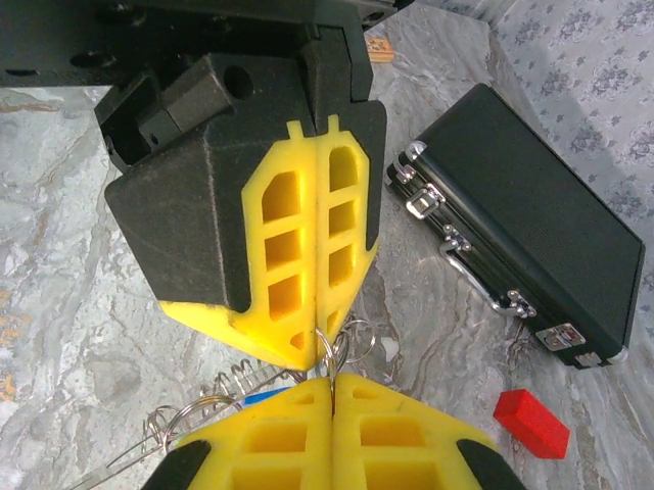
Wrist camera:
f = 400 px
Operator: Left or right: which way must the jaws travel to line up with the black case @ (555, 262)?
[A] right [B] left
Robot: [A] right
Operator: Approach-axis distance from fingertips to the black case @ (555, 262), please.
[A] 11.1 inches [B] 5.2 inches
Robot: [A] 11.1 inches
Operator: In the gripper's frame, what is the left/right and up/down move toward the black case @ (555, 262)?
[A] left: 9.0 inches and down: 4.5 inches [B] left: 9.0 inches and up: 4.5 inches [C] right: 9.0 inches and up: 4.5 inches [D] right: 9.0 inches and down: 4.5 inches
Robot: [D] right: 9.0 inches and down: 4.5 inches
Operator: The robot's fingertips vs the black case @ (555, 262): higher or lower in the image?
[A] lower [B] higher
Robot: [A] lower
